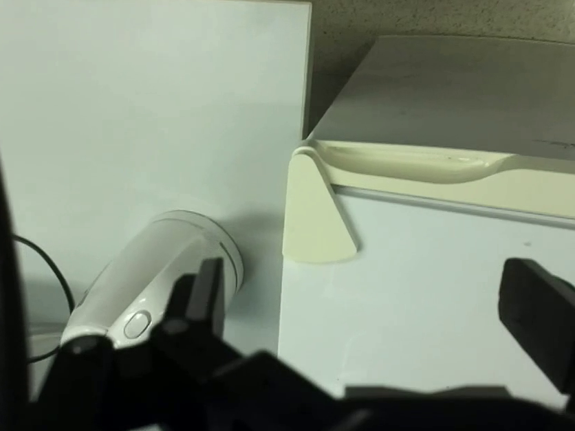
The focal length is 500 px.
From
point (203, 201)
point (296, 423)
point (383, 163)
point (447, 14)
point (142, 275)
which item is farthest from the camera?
point (447, 14)

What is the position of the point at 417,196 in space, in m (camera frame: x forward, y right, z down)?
(0.444, 0.113, -0.016)

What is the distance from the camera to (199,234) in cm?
64.2

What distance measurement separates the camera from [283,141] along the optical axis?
0.601 m

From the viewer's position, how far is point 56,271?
2.616 ft

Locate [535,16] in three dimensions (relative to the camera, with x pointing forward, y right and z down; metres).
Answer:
(1.077, 0.514, -0.413)

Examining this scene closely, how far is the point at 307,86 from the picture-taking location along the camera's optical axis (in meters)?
0.573

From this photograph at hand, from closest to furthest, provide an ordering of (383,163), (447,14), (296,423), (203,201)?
(296,423), (383,163), (203,201), (447,14)

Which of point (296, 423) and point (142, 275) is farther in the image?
point (142, 275)

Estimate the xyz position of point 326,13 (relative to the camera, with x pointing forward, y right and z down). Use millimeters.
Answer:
(1170, 88, -464)

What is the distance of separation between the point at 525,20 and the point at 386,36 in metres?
0.283

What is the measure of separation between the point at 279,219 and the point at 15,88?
0.399m

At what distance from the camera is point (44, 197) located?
0.741 metres

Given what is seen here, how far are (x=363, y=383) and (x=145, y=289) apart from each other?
0.840 feet

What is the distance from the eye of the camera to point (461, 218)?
434mm

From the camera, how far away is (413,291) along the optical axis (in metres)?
0.472

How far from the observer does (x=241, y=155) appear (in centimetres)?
62.3

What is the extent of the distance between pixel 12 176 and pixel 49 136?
4.20 inches

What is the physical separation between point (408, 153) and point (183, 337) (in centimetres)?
36.9

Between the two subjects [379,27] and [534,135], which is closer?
[534,135]

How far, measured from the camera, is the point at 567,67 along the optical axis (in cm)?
82.3

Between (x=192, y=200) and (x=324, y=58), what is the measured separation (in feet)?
2.231

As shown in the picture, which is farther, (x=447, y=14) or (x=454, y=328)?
(x=447, y=14)
